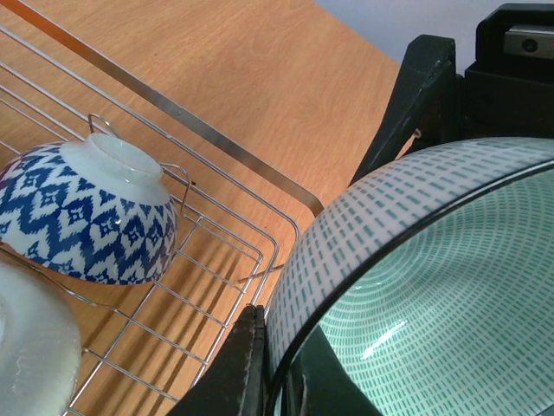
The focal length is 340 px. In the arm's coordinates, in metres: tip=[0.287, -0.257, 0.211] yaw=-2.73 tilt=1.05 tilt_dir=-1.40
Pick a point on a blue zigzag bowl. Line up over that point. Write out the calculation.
Blue zigzag bowl: at (87, 210)
Where the gripper would land: (276, 325)
Error right in the image ≈ -0.073 m
Error up in the image ≈ 0.068 m
Image right, in the arm's axes = (cos(yaw), sin(yaw)) = (cos(-2.73), sin(-2.73)) = (-0.916, -0.400)
Image up, in the arm's axes = (-sin(yaw), cos(yaw)) = (0.400, -0.916)
Move = error right · image right + error up · image up = -0.073 · (-0.916, -0.400) + 0.068 · (0.400, -0.916) = (0.094, -0.033) m
Target = tip + move = (0.287, -0.257) + (0.094, -0.033) = (0.381, -0.290) m
Distance to move = √(0.094² + (-0.033)²) = 0.100 m
Lined up before the move (within 0.02 m)? 0.100 ≥ 0.02, so no
